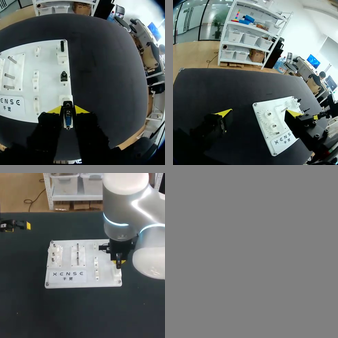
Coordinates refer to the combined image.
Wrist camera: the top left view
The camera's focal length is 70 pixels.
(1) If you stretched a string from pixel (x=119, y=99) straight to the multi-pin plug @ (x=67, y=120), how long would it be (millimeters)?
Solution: about 207 mm
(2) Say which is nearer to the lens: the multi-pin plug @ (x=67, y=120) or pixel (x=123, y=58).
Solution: the multi-pin plug @ (x=67, y=120)
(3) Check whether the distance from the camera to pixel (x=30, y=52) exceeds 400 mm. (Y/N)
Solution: N
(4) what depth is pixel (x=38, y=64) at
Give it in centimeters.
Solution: about 17.3 cm
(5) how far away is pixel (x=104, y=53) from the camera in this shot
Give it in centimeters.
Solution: about 24.7 cm
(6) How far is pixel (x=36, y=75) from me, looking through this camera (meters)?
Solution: about 0.167 m
